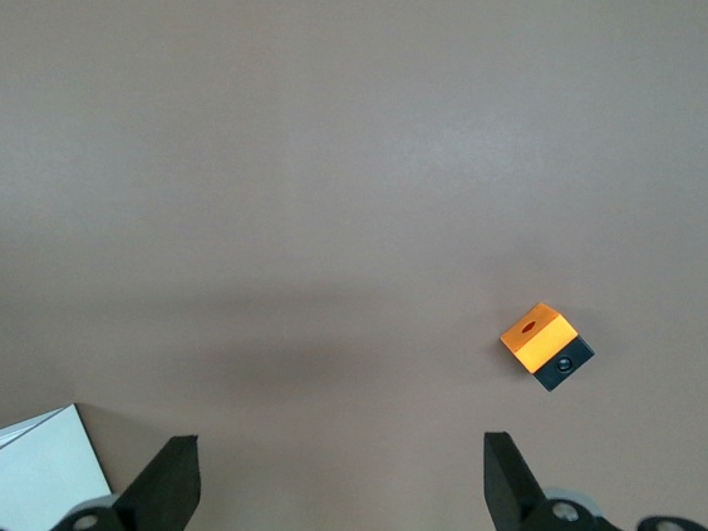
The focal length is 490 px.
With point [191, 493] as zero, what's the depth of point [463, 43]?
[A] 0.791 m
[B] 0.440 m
B
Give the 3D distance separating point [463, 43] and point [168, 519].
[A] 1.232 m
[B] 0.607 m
B
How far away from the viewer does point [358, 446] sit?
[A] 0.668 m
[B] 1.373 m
A
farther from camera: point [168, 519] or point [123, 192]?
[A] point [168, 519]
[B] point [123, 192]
B
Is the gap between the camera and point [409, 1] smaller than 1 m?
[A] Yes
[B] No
A
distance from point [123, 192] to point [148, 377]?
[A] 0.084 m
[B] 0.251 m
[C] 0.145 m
B
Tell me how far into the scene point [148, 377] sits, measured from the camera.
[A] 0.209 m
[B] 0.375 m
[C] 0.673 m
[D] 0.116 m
C
